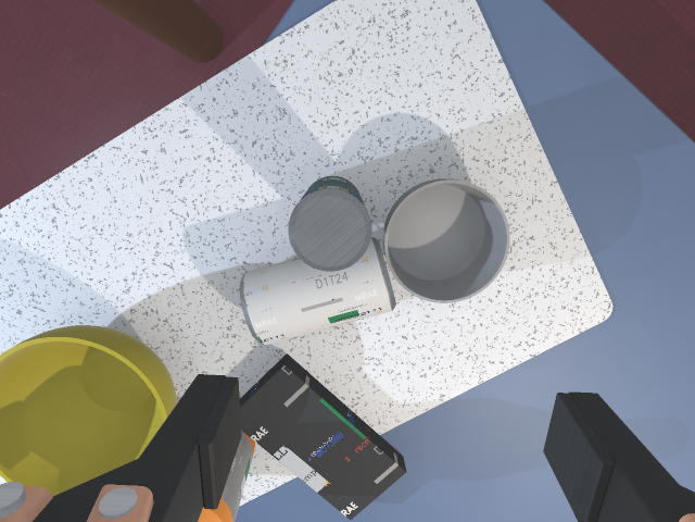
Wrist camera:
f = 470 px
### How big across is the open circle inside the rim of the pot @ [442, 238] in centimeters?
10 cm.

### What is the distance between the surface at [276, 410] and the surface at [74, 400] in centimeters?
20 cm.

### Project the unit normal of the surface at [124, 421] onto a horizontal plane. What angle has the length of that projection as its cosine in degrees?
50 degrees.

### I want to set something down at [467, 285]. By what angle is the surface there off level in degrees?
87 degrees.

